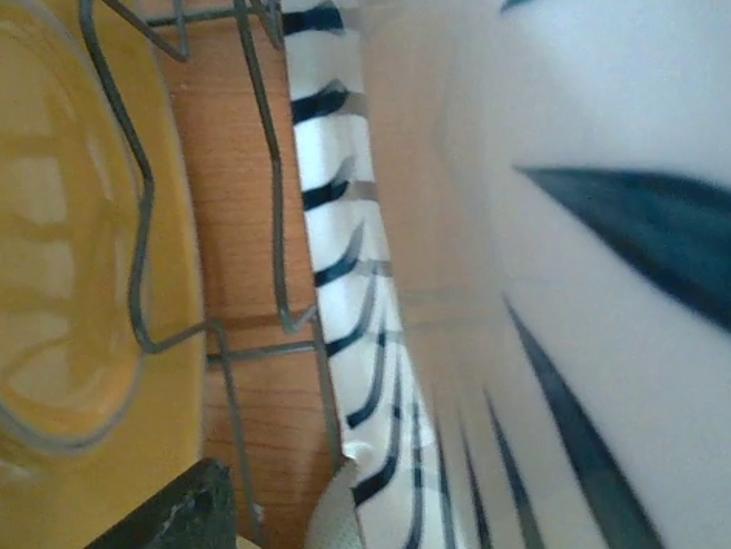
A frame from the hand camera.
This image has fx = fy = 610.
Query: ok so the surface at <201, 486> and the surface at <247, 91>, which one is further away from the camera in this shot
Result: the surface at <247, 91>
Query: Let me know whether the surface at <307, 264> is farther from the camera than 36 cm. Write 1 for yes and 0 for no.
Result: 0
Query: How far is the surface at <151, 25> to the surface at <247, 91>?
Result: Just about 3.6 cm.
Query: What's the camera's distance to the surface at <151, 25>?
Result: 19.4 cm or so.
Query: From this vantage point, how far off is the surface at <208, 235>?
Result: 20.3 cm, roughly.
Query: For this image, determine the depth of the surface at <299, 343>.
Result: 20.8 cm or so.
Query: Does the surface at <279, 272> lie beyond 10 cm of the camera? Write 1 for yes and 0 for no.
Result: 1
